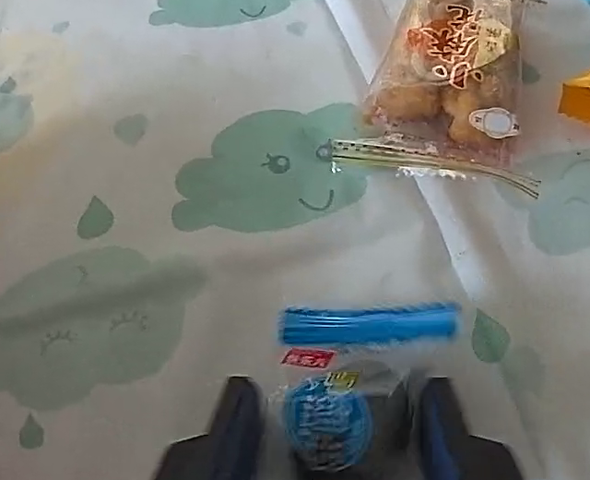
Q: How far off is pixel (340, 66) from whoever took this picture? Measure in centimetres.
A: Maybe 18.5 cm.
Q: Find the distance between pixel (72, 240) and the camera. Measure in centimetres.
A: 15.6 cm or so.
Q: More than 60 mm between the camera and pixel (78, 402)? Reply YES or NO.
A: YES
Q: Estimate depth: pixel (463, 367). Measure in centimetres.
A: Around 13.0 cm.
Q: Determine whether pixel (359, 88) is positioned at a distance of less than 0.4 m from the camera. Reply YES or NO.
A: YES
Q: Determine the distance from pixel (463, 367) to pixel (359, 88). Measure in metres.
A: About 0.096 m apart.
